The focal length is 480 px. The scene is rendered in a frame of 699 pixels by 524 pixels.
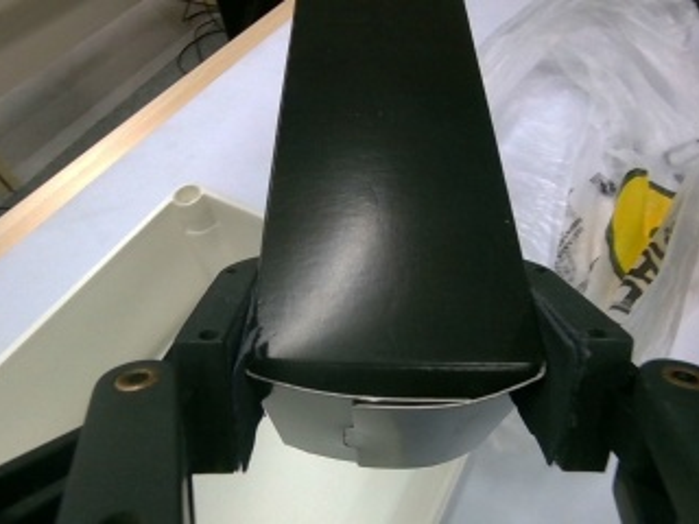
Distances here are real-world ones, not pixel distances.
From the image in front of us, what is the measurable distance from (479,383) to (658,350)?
27.3cm

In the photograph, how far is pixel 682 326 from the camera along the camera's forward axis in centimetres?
30.3

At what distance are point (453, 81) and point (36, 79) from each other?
64.49 inches

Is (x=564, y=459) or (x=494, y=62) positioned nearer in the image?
(x=564, y=459)

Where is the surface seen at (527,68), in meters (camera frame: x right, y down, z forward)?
(0.159, -0.173, 0.426)

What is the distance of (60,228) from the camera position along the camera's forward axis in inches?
15.03

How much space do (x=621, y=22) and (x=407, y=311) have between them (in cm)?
43.3

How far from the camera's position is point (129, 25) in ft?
5.16

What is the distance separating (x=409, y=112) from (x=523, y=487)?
221 mm

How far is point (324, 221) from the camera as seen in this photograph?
0.09 m

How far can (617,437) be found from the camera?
0.241ft

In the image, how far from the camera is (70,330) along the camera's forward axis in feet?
0.82

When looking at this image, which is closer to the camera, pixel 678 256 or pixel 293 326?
pixel 293 326

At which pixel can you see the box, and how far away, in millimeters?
[387,197], 97 millimeters

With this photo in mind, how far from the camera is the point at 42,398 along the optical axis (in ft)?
0.81

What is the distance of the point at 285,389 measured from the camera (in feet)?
0.27

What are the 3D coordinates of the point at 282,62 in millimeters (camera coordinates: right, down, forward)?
(-71, -212, 500)

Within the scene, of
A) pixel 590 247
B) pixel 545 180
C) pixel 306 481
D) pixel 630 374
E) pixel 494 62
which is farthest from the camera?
pixel 494 62
